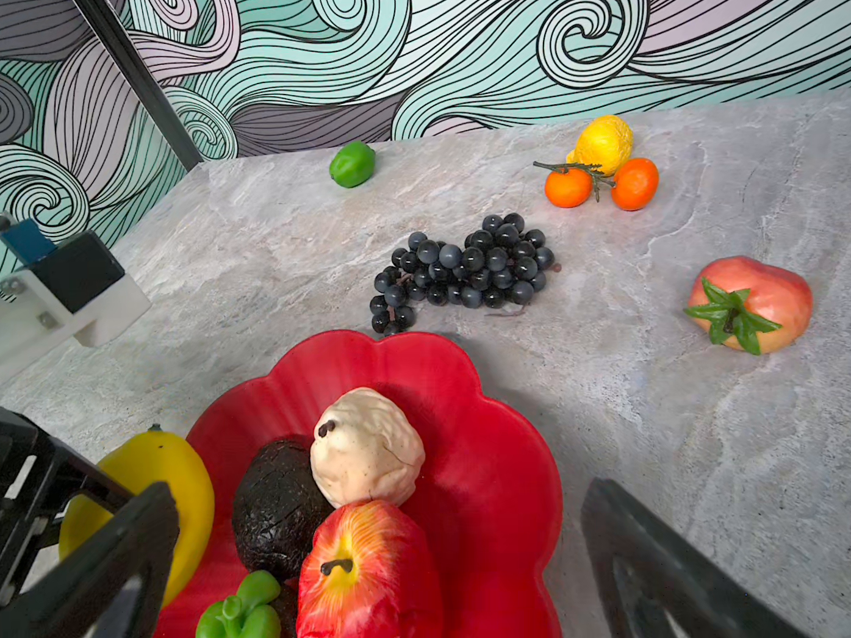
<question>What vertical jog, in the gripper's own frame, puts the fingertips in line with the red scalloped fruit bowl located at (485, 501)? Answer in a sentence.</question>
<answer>It's 133 mm down in the gripper's frame.</answer>
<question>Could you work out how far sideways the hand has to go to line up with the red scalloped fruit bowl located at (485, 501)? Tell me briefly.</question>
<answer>Something like 65 mm right.</answer>
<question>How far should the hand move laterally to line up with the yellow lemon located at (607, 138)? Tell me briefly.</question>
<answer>About 226 mm right, I think.</answer>
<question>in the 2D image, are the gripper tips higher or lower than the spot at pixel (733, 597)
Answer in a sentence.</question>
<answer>The gripper tips are higher in the 2D image.</answer>
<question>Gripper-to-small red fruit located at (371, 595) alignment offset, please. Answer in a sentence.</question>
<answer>Correction is 1 mm left and 115 mm down.</answer>
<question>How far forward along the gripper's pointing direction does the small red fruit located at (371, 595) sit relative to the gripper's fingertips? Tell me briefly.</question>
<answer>Roughly 41 mm ahead of the tips.</answer>
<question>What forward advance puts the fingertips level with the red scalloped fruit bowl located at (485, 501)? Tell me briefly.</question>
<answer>Approximately 97 mm.</answer>
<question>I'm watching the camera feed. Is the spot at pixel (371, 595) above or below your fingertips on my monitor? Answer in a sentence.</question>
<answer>In the picture, the spot at pixel (371, 595) is below the fingertips.</answer>
